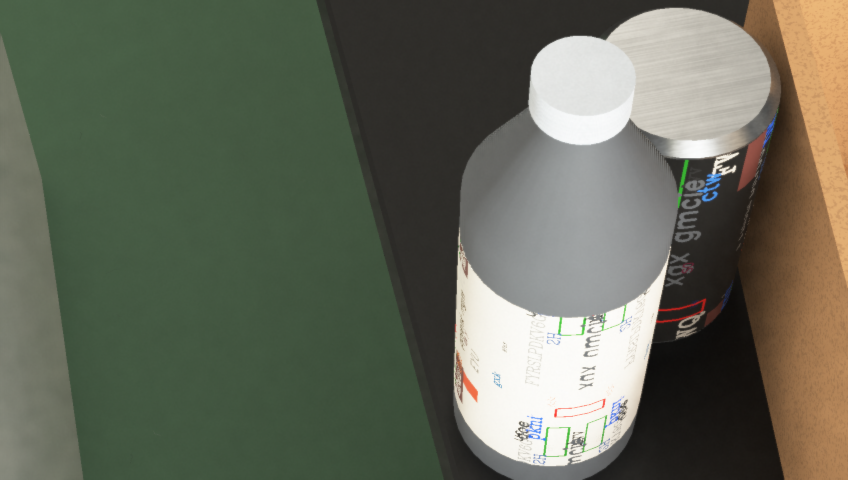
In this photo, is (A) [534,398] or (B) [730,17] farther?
(B) [730,17]

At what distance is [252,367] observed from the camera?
139.9 centimetres

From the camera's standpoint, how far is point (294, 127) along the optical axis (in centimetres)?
153.6

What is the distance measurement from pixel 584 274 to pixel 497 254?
2.7 centimetres

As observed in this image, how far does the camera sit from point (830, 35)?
0.664m

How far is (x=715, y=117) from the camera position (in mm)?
592

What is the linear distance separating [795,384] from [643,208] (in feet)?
0.400

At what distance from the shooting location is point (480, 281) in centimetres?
56.8

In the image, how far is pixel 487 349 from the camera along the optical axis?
59.4cm

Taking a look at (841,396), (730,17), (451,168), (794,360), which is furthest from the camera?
(730,17)

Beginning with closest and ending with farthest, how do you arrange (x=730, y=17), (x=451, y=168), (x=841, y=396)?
(x=841, y=396) < (x=451, y=168) < (x=730, y=17)

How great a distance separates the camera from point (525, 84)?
759mm

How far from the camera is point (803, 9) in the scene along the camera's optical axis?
25.64 inches

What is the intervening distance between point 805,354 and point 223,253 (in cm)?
89.8

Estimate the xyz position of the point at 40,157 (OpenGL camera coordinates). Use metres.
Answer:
(-0.322, 0.069, -1.516)

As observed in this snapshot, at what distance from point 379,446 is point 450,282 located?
0.675 metres

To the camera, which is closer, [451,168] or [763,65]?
[763,65]

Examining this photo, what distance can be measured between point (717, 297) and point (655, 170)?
0.443 ft

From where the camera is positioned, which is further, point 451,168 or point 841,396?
point 451,168

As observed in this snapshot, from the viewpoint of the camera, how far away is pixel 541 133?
1.732ft

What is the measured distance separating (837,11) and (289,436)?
78.8 cm

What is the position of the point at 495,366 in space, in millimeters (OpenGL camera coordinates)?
(24, -42, -598)

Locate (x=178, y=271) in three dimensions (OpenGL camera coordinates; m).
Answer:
(-0.197, -0.025, -1.450)
